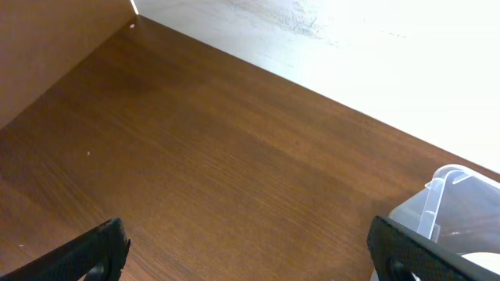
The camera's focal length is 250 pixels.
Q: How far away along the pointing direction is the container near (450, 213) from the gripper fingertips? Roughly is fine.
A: 0.21 m
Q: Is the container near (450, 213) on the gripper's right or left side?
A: right
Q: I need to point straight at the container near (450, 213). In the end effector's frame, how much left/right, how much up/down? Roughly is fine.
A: right by 0.28 m, down by 0.18 m
